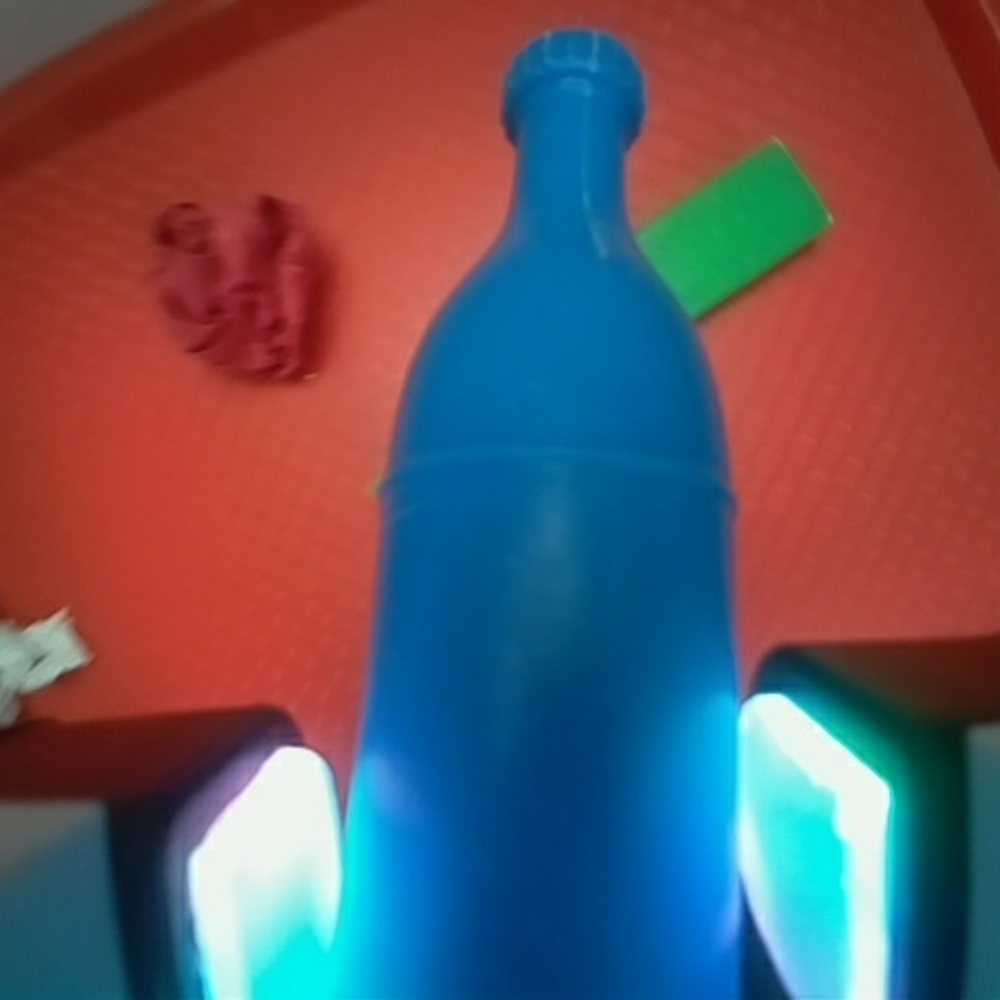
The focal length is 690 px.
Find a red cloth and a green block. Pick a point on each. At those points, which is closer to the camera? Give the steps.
Red cloth: pixel (238, 269), depth ≈ 16.1 cm
Green block: pixel (746, 219), depth ≈ 18.9 cm
Compare the depths: 16.1 < 18.9
Closer: red cloth
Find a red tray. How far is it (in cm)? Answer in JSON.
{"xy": [955, 459], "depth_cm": 20.0}
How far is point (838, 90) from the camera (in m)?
0.190
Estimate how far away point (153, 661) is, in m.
0.208
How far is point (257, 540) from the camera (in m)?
0.204
